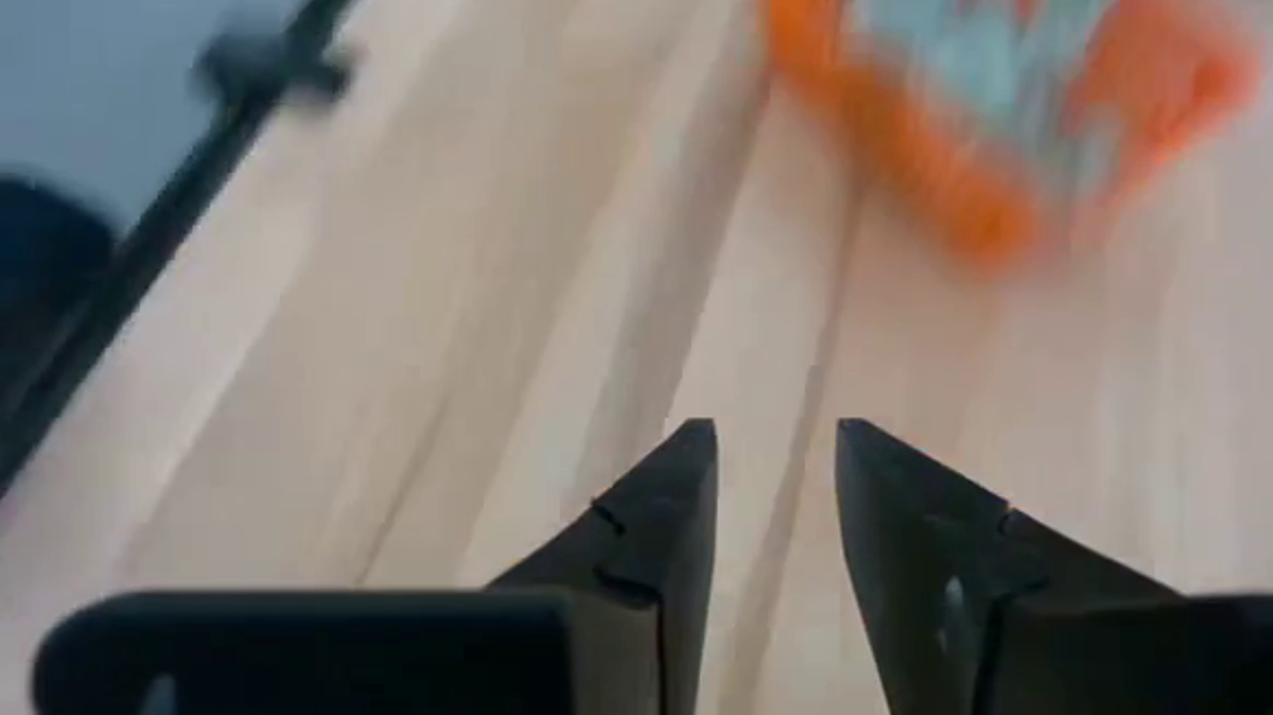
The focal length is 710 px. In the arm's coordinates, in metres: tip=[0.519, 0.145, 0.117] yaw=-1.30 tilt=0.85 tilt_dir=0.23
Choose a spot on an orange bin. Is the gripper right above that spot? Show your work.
Orange bin: at (1169, 71)
Spot straight below the gripper: (720, 567)
Error right in the image: about 0.156 m
Error up in the image: about 0.163 m
Image right, in the arm's axes = (cos(yaw), sin(yaw)) = (cos(-1.30), sin(-1.30)) = (0.267, -0.964)
Image up, in the arm's axes = (-sin(yaw), cos(yaw)) = (0.964, 0.267)
Move = error right * image right + error up * image up = 0.156 * (0.267, -0.964) + 0.163 * (0.964, 0.267) = (0.199, -0.107) m
Goal = tip + move = (0.519, 0.145) + (0.199, -0.107) = (0.718, 0.038) m
Length of the move = sqrt(0.199^2 + (-0.107)^2) = 0.226 m
Lined up (within 0.02 m)? 0.226 >= 0.02, so no
